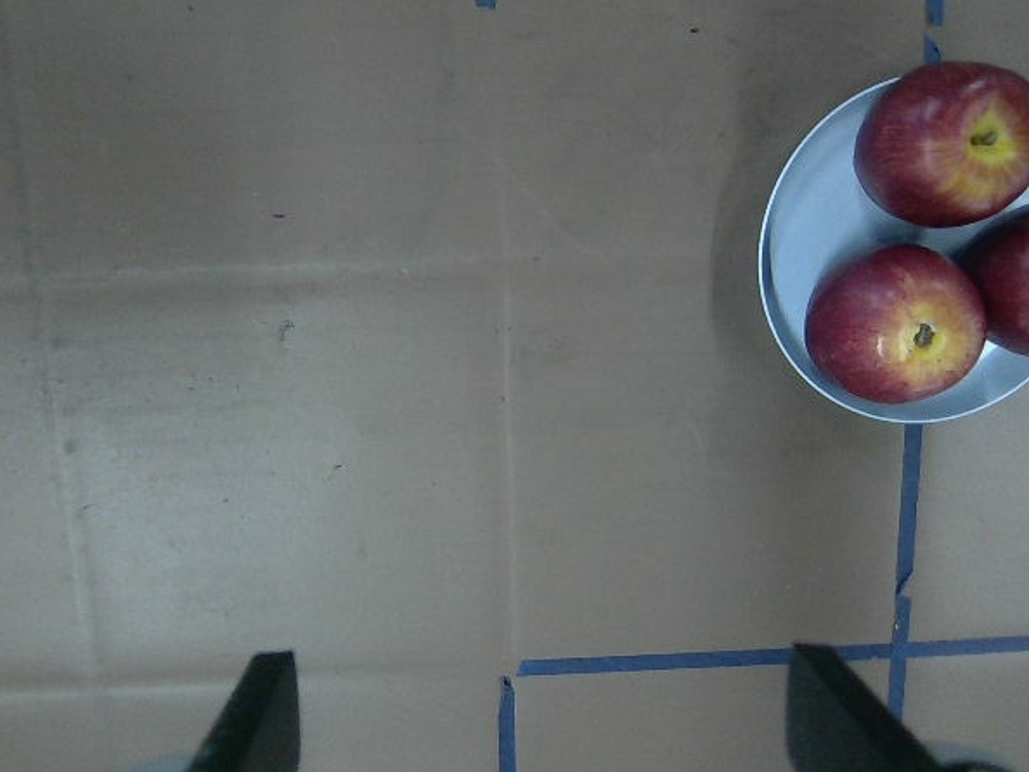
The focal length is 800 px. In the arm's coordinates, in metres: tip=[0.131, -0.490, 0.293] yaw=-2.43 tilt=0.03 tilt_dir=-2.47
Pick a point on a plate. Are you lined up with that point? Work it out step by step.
Plate: pixel (823, 220)
Where the gripper would land: (490, 428)
Gap right in the image ≈ 0.181 m
Gap up in the image ≈ 0.111 m
Image right, in the arm's axes = (cos(yaw), sin(yaw)) = (cos(-2.43), sin(-2.43)) = (-0.757, -0.653)
Image up, in the arm's axes = (-sin(yaw), cos(yaw)) = (0.653, -0.757)
Move = gap right × image right + gap up × image up = 0.181 × (-0.757, -0.653) + 0.111 × (0.653, -0.757) = (-0.065, -0.202) m
Goal = tip + move = (0.131, -0.490) + (-0.065, -0.202) = (0.066, -0.692) m
Distance to move = √((-0.065)² + (-0.202)²) = 0.212 m
Lined up (within 0.02 m)? 0.212 ≥ 0.02, so no
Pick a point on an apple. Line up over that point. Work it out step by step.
Apple: pixel (943, 142)
Where the gripper would land: (490, 428)
Gap right in the image ≈ 0.206 m
Gap up in the image ≈ 0.139 m
Image right, in the arm's axes = (cos(yaw), sin(yaw)) = (cos(-2.43), sin(-2.43)) = (-0.757, -0.653)
Image up, in the arm's axes = (-sin(yaw), cos(yaw)) = (0.653, -0.757)
Move = gap right × image right + gap up × image up = 0.206 × (-0.757, -0.653) + 0.139 × (0.653, -0.757) = (-0.065, -0.240) m
Goal = tip + move = (0.131, -0.490) + (-0.065, -0.240) = (0.066, -0.730) m
Distance to move = √((-0.065)² + (-0.240)²) = 0.249 m
Lined up before the move (within 0.02 m)? 0.249 ≥ 0.02, so no
